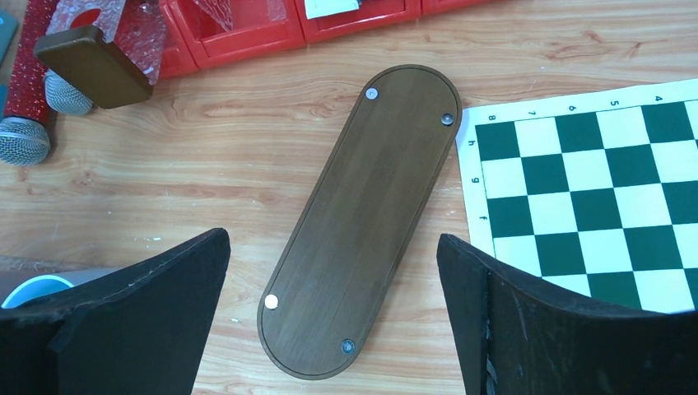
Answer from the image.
| the glittery red microphone offset from the gripper tips along pointing direction (centimetres) | 20.8 |
| the glittery red microphone left/right from fingers (centimetres; use signs: + is right) | -35.0 |
